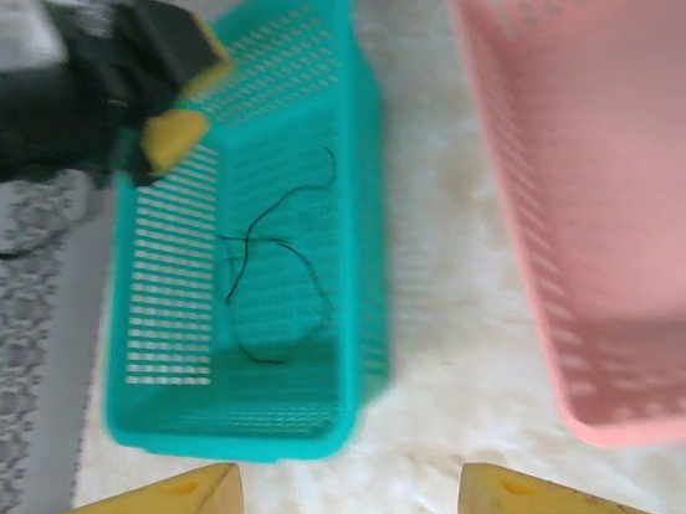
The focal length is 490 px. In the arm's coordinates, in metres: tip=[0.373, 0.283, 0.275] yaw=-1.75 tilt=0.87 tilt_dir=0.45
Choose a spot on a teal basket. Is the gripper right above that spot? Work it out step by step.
Teal basket: pixel (261, 373)
Going straight down, the gripper lands at: (589, 433)
Offset right in the picture ≈ -0.276 m
Offset up in the picture ≈ 0.049 m
Picture right, in the arm's axes = (cos(yaw), sin(yaw)) = (cos(-1.75), sin(-1.75)) = (-0.178, -0.984)
Picture up, in the arm's axes = (-sin(yaw), cos(yaw)) = (0.984, -0.178)
Move = offset right × picture right + offset up × picture up = -0.276 × (-0.178, -0.984) + 0.049 × (0.984, -0.178) = (0.097, 0.263) m
Goal = tip + move = (0.373, 0.283) + (0.097, 0.263) = (0.470, 0.546) m
Distance to move = √(0.097² + 0.263²) = 0.280 m
Lined up (within 0.02 m)? 0.280 ≥ 0.02, so no
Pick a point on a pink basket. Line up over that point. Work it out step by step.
Pink basket: pixel (612, 102)
Going straight down, the gripper lands at: (589, 433)
Offset right in the picture ≈ 0.036 m
Offset up in the picture ≈ 0.214 m
Picture right, in the arm's axes = (cos(yaw), sin(yaw)) = (cos(-1.75), sin(-1.75)) = (-0.178, -0.984)
Picture up, in the arm's axes = (-sin(yaw), cos(yaw)) = (0.984, -0.178)
Move = offset right × picture right + offset up × picture up = 0.036 × (-0.178, -0.984) + 0.214 × (0.984, -0.178) = (0.204, -0.074) m
Goal = tip + move = (0.373, 0.283) + (0.204, -0.074) = (0.577, 0.209) m
Distance to move = √(0.204² + (-0.074)²) = 0.217 m
Lined up before the move (within 0.02 m)? 0.217 ≥ 0.02, so no
